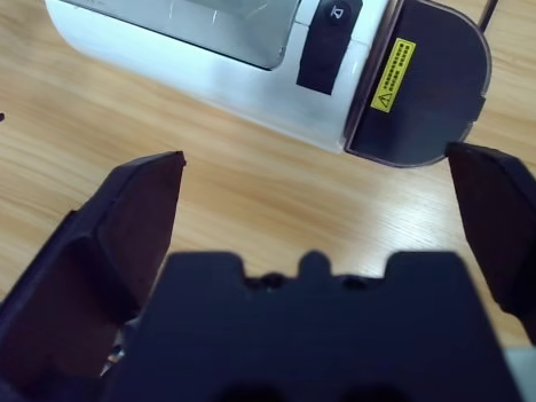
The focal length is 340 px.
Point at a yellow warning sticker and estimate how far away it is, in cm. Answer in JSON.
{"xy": [391, 76], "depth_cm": 21.5}
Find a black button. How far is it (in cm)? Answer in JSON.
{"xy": [329, 38], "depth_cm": 16.4}
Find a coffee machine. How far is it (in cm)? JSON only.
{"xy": [246, 40], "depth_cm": 17.4}
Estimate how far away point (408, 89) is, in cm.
21.4
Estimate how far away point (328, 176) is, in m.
0.397
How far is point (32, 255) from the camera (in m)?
0.465
